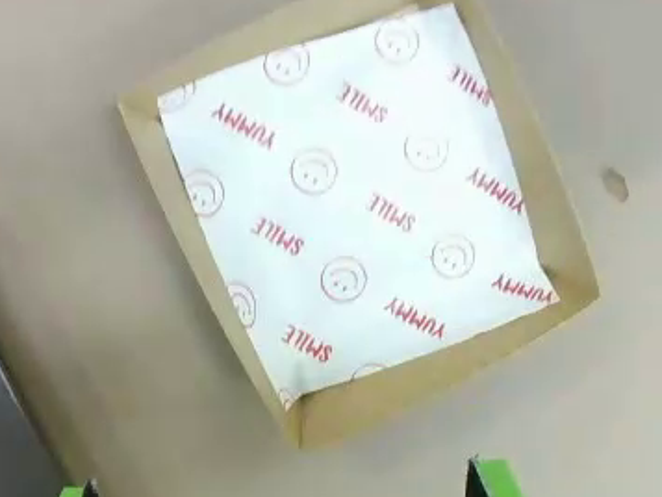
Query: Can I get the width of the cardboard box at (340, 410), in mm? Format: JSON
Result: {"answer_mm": 138}
